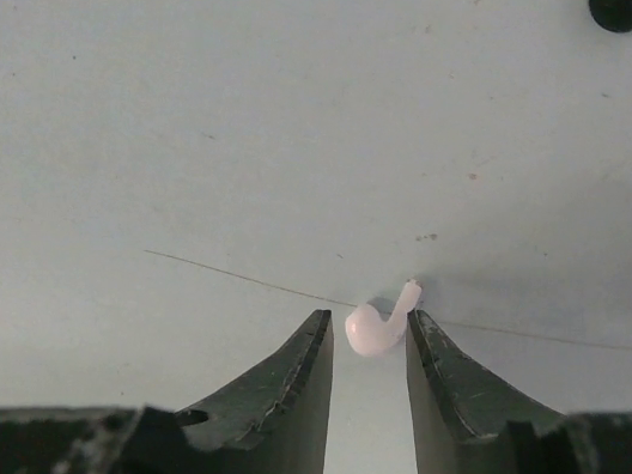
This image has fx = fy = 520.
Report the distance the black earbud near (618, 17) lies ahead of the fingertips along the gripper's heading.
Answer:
Roughly 0.09 metres
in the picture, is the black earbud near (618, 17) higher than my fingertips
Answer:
Yes
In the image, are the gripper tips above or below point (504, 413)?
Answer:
Above
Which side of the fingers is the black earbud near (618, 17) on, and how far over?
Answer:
0.08 metres to the right
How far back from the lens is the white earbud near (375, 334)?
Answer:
Roughly 0.19 metres
